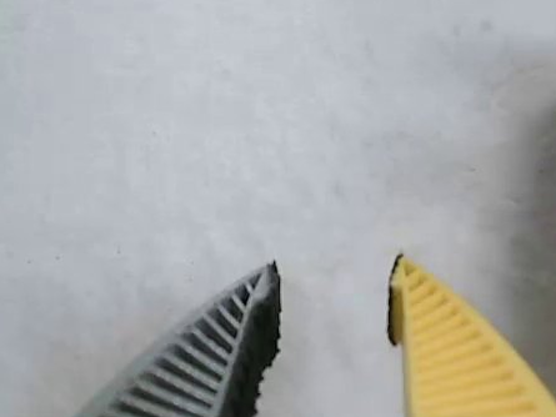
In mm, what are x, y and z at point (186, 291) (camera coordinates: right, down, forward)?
(-33, 31, 213)

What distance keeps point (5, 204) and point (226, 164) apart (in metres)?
0.10

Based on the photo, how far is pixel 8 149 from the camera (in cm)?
27.2

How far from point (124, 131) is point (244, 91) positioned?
0.06 meters

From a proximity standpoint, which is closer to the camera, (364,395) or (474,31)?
(364,395)

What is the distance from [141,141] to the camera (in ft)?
0.84

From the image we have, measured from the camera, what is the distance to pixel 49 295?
225 mm

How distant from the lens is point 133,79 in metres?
0.28

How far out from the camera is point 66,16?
31.6cm

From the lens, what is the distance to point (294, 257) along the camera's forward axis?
0.690ft

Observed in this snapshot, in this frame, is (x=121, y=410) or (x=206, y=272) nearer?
(x=121, y=410)

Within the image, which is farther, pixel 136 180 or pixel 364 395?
pixel 136 180

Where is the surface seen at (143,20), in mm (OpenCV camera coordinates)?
(-72, -100, 301)

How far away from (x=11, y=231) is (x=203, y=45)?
12.2cm

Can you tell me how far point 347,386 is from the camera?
7.21 inches

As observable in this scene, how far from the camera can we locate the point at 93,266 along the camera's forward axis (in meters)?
0.23

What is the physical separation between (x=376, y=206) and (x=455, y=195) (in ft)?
0.10
